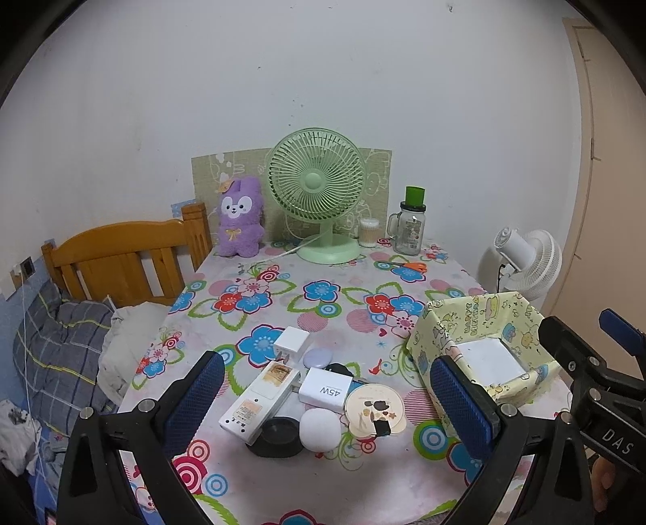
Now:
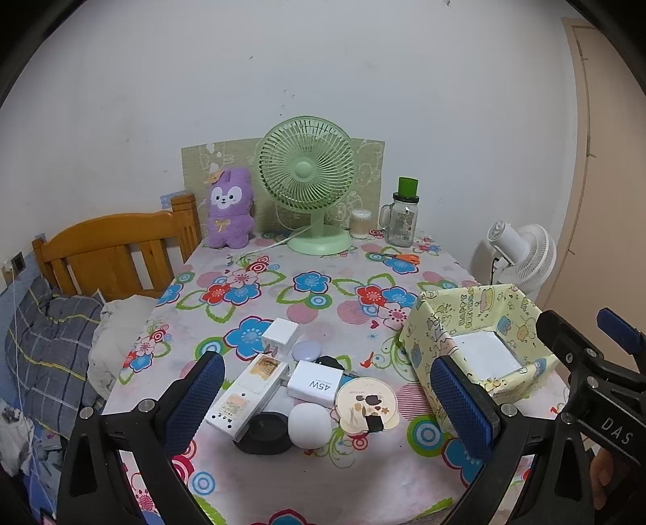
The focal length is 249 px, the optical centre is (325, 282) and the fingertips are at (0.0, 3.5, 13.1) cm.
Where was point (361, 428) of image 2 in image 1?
[369, 432]
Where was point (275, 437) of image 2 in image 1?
[287, 441]
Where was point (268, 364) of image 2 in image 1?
[280, 371]
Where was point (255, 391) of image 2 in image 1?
[267, 397]
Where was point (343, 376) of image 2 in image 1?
[353, 383]
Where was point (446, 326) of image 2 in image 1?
[452, 334]
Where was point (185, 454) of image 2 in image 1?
[198, 456]
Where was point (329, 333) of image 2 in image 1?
[339, 341]
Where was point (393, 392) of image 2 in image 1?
[400, 398]
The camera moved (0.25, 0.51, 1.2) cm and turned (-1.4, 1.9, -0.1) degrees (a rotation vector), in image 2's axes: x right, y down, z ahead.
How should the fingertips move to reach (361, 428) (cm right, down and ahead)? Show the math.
In image 1: (369, 432)
Lens distortion: too large to triangulate
Depth ≈ 23.3 cm
Right of the camera ≈ 3.8 cm
Down from the camera ≈ 15.7 cm
From the fingertips = (right, down, depth) − fingertips = (3.8, 15.7, 23.3) − (0.0, 3.5, 13.1) = (3.8, 12.2, 10.2) cm
Between the fingers? no
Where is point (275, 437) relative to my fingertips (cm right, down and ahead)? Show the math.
In image 1: (287, 441)
Lens distortion: too large to triangulate
Depth ≈ 21.3 cm
Right of the camera ≈ -5.1 cm
Down from the camera ≈ 15.7 cm
From the fingertips = (right, down, depth) − fingertips = (-5.1, 15.7, 21.3) − (0.0, 3.5, 13.1) = (-5.1, 12.2, 8.2) cm
Between the fingers? no
